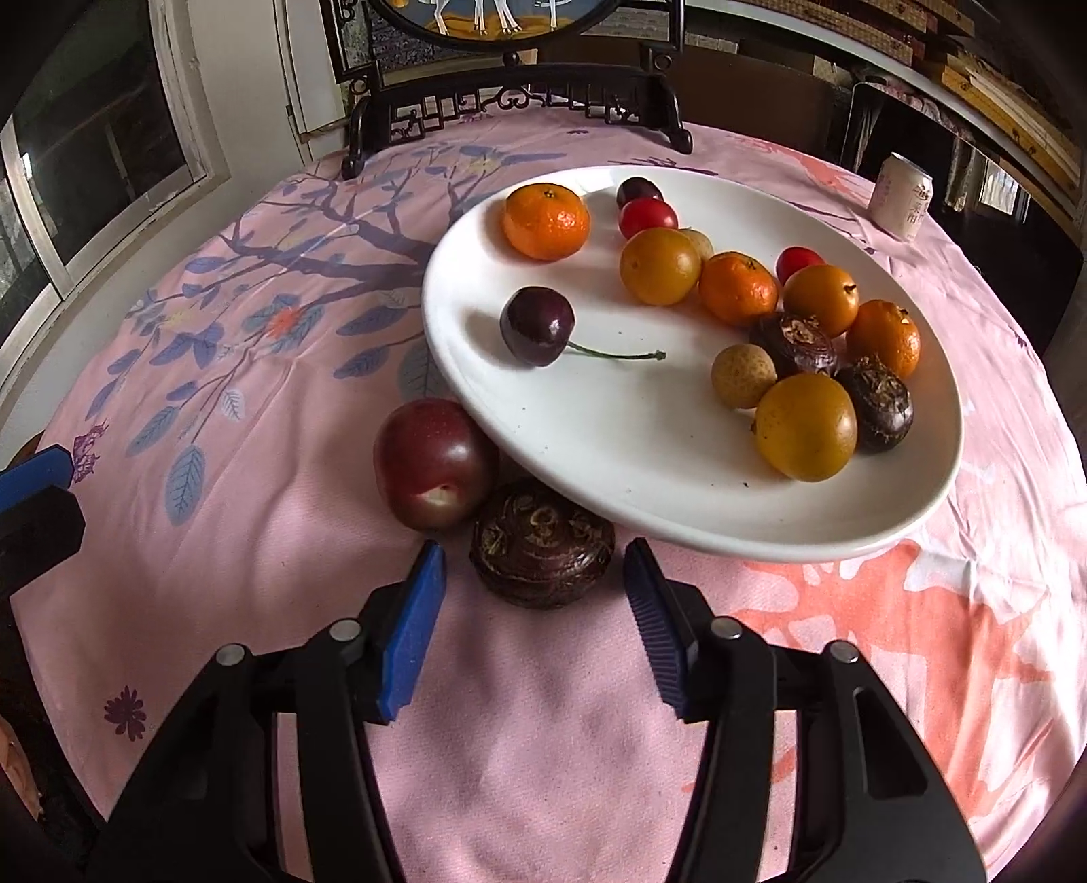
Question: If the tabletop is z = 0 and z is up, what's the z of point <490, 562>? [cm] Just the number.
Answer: 1.7

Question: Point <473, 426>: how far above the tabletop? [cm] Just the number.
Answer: 3.0

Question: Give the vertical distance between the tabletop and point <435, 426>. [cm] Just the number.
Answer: 3.3

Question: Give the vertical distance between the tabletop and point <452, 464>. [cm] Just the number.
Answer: 2.8

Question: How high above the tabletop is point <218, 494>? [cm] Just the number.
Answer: 0.0

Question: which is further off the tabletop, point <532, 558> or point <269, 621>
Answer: point <532, 558>

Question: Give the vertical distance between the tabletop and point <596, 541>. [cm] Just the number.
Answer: 1.8

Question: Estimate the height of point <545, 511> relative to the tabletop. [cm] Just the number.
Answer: 1.9

